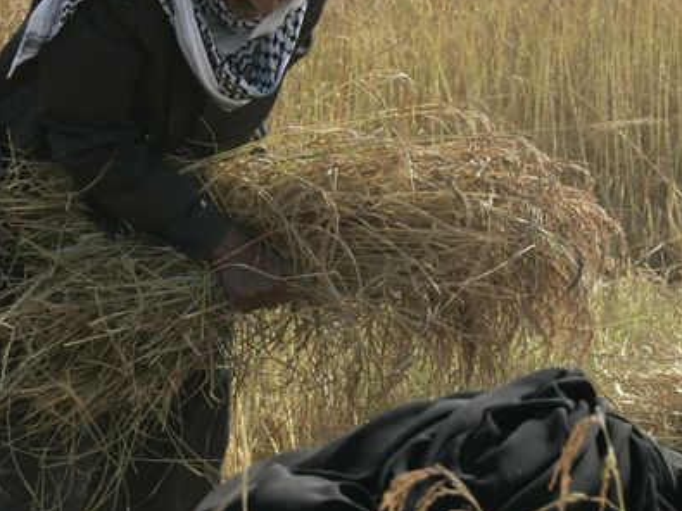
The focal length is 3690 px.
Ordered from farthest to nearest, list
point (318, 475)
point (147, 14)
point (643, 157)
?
1. point (643, 157)
2. point (147, 14)
3. point (318, 475)

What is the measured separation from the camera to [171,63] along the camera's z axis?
547 centimetres

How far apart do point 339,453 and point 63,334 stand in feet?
3.76

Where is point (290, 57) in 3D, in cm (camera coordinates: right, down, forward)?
(-8, -31, 577)

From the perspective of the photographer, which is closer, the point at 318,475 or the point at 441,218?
the point at 318,475

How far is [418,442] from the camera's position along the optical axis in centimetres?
445

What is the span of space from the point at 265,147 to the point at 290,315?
0.90 ft

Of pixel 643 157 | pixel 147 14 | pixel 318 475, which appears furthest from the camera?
pixel 643 157

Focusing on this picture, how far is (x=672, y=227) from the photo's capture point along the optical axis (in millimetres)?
9869

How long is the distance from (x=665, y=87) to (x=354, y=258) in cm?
559

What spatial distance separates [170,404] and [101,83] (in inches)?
28.5

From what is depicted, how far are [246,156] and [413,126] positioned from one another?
3.84 ft

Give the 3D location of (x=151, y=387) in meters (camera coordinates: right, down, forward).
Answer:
(-0.29, 0.20, 5.67)

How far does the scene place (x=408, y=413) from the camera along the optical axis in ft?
15.3

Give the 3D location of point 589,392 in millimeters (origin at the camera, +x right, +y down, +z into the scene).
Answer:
(318, 175, 4716)

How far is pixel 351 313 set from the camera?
5591 mm

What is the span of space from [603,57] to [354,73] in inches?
49.6

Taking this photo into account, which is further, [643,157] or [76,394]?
[643,157]

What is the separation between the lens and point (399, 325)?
220 inches

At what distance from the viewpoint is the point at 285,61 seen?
5697mm

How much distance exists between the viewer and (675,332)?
7.95m

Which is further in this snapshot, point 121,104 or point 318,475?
point 121,104

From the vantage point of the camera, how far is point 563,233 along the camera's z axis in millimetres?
5598
